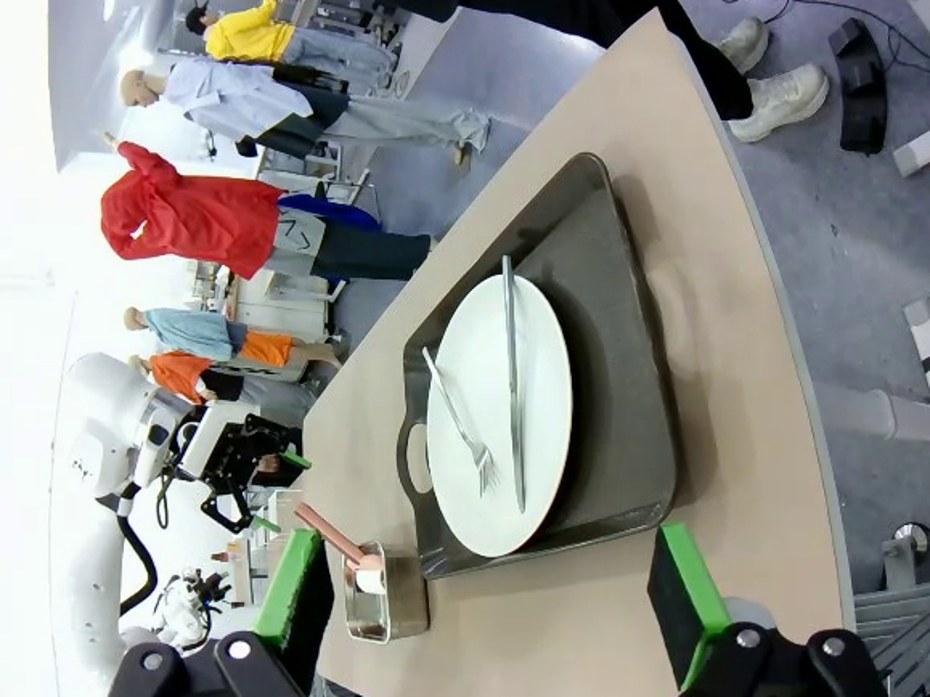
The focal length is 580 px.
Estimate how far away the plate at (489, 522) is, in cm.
52.8
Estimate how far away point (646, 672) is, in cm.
36.2
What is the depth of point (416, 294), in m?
0.775
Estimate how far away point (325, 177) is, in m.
3.746
